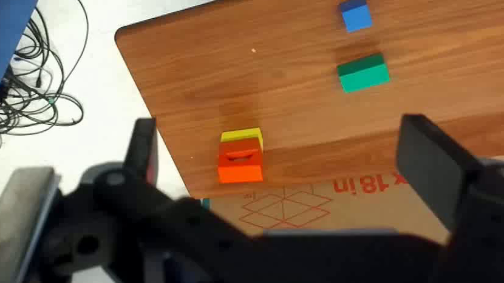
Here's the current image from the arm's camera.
the orange block seen at <241, 151> grasp width: 7cm
Euclidean distance the orange block seen at <241, 151> to the green block seen at <362, 74>: 21cm
